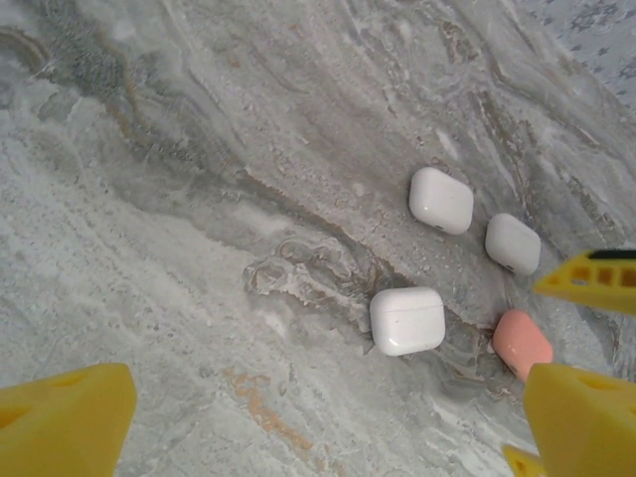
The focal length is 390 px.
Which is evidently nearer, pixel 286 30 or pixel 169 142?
pixel 169 142

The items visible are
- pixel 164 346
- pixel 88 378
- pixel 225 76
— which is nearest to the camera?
pixel 88 378

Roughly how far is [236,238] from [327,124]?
113 mm

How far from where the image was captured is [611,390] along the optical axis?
74mm

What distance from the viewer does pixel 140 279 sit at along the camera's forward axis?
0.205m

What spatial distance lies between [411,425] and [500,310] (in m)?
0.135

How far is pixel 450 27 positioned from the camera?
0.387m

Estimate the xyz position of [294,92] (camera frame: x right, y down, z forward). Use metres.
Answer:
(-0.020, -0.104, 0.277)

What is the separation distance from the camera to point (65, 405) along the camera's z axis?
7.0cm

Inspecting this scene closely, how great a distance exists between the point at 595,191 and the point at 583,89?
0.143 m

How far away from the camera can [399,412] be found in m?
0.268

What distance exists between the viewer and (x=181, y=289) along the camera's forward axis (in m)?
0.214

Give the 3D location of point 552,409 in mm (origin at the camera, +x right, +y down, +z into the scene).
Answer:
(48, 36, 82)

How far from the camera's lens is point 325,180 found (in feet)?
0.905

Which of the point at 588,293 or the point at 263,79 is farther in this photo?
the point at 263,79

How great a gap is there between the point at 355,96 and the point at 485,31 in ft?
0.717

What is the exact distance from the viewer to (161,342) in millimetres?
204

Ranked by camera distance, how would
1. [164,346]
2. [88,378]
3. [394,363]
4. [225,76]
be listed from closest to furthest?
[88,378]
[164,346]
[225,76]
[394,363]

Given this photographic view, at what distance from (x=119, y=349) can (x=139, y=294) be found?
0.028 metres

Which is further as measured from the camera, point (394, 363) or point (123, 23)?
point (394, 363)

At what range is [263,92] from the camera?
0.869ft

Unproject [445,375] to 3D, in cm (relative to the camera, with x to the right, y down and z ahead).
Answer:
(9.3, 10.3, 29.5)

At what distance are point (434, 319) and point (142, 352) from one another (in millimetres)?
187
